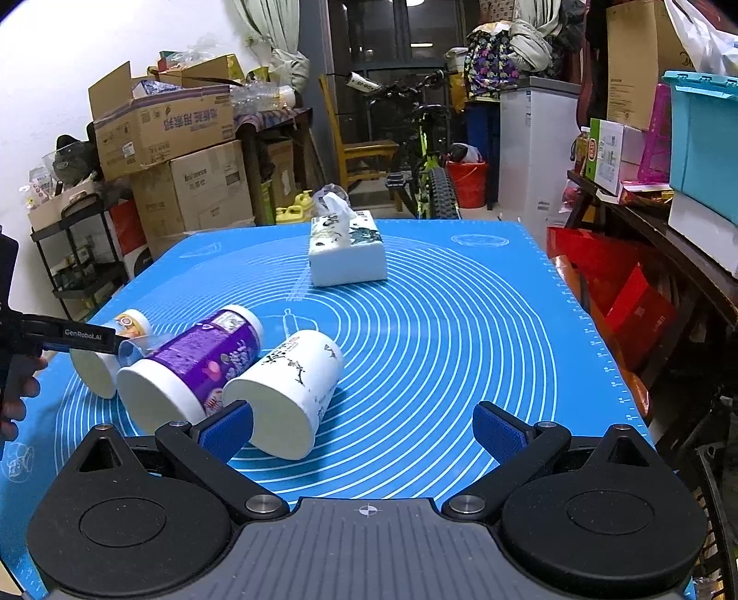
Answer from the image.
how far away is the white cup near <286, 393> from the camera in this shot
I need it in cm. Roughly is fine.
19 centimeters
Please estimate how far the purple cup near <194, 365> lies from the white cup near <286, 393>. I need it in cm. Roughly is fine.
8 centimeters
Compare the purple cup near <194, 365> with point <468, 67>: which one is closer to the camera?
the purple cup near <194, 365>
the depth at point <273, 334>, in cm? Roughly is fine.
34 centimeters
